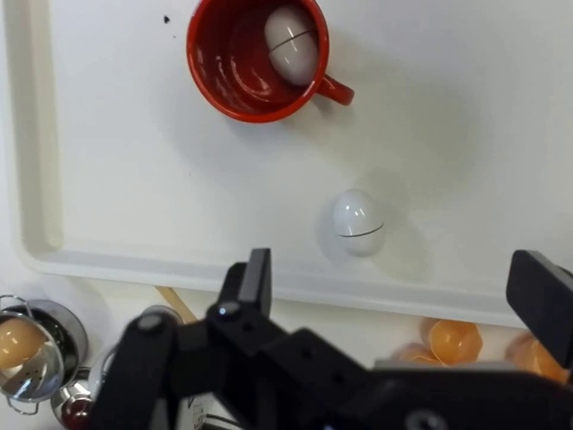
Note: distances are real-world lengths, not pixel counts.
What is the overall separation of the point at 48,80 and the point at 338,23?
0.252 metres

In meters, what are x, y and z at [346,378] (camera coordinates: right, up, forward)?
(0.012, -0.032, 0.085)

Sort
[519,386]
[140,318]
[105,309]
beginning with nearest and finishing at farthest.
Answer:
[519,386]
[140,318]
[105,309]

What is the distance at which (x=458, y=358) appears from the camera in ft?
1.172

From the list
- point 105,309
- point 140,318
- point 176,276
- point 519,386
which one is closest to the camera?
point 519,386

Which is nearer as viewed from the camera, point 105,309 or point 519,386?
point 519,386

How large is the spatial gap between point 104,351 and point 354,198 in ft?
0.988

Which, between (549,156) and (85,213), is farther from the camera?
(85,213)

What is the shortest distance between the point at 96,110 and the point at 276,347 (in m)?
0.355

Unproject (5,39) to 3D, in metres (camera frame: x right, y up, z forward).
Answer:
(-0.229, 0.144, 0.369)

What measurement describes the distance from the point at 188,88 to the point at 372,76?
151 millimetres

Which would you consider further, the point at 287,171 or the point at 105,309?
the point at 105,309

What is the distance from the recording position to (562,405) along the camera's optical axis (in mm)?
75

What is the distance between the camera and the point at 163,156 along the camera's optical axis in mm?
388

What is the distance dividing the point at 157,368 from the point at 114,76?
0.339 m

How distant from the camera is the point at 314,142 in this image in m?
0.362

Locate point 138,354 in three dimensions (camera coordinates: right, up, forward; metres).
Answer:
(-0.033, -0.031, 0.099)

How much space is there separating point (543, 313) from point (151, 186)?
335 mm

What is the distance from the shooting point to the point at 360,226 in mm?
334

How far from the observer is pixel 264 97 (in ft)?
1.106

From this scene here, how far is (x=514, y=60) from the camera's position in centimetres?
32.1

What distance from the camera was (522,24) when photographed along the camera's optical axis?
31.3cm

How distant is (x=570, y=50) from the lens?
31.3 centimetres
